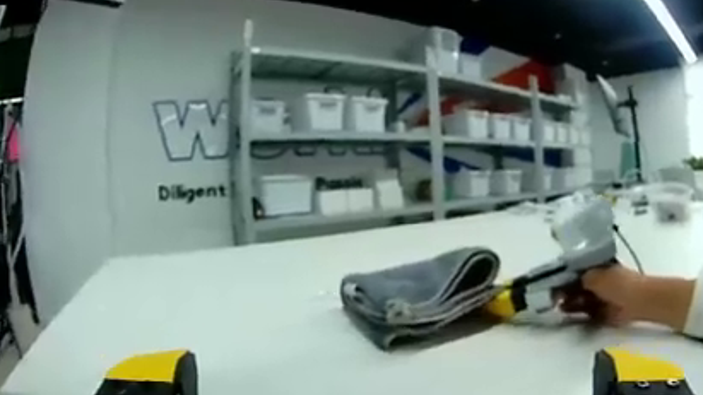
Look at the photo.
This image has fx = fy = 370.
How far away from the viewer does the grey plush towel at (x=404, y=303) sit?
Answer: 40.0cm
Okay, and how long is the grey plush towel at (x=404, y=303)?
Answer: 17.8cm
